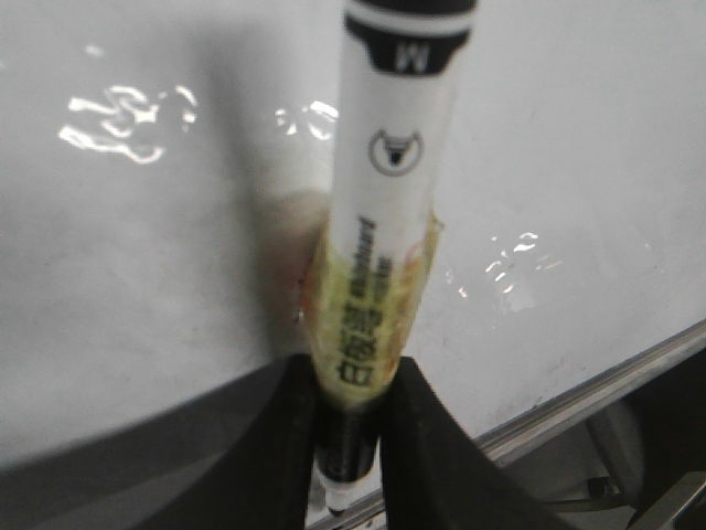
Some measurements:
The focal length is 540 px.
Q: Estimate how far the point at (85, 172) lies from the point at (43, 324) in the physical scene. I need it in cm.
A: ~2.7 centimeters
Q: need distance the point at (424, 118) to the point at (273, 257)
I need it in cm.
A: ~5.7 centimeters
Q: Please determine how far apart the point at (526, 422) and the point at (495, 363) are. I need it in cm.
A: ~4.9 centimeters
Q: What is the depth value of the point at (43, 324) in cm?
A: ~9.0 centimeters
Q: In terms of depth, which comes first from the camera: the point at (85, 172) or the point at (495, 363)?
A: the point at (85, 172)
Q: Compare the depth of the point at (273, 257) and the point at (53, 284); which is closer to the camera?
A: the point at (53, 284)
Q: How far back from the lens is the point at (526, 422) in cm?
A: ~21.0 centimeters
